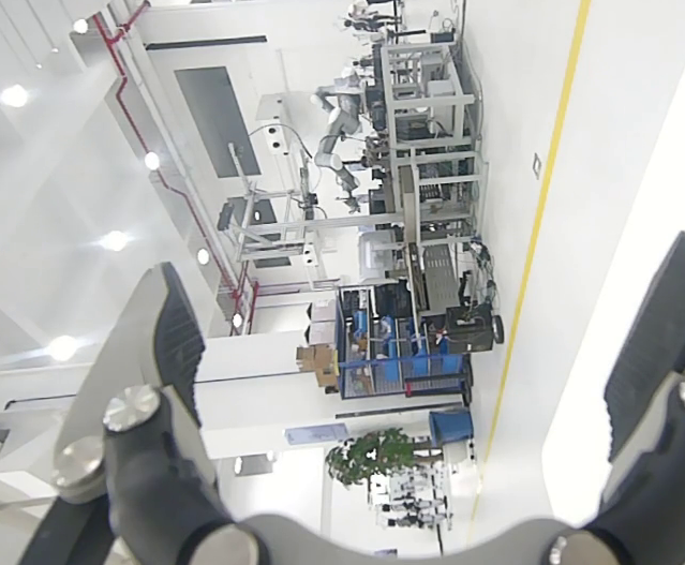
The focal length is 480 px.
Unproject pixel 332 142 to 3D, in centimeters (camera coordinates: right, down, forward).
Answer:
(-5.3, -124.4, 409.2)

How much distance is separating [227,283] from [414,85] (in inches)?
172.56

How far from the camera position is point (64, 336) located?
5.502 meters

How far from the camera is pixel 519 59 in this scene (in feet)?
8.793

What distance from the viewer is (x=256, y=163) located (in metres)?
6.897

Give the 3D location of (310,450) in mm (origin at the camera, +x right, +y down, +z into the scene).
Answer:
(-369, 2293, 7104)

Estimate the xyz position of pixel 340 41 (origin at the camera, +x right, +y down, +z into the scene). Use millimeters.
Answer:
(1, -3117, 5852)

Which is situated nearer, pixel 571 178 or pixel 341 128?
pixel 571 178

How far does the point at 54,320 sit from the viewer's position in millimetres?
5326

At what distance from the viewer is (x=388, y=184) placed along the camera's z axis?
4.352 m

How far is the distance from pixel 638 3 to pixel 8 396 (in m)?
5.993

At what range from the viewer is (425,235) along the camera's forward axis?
15.676ft

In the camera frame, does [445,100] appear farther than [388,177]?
No

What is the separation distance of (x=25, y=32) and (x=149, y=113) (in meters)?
2.356

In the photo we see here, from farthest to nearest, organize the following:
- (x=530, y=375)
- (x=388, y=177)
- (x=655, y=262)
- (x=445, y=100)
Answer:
(x=388, y=177)
(x=445, y=100)
(x=530, y=375)
(x=655, y=262)

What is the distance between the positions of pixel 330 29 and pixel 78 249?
385.9cm

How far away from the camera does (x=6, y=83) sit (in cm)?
380.2

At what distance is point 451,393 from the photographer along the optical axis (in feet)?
19.303

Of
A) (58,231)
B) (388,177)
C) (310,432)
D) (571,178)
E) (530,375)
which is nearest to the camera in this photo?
(571,178)

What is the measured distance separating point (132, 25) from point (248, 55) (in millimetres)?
1318

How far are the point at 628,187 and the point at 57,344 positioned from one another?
551.3 cm

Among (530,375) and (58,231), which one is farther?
(58,231)

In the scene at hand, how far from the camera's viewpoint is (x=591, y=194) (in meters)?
1.970
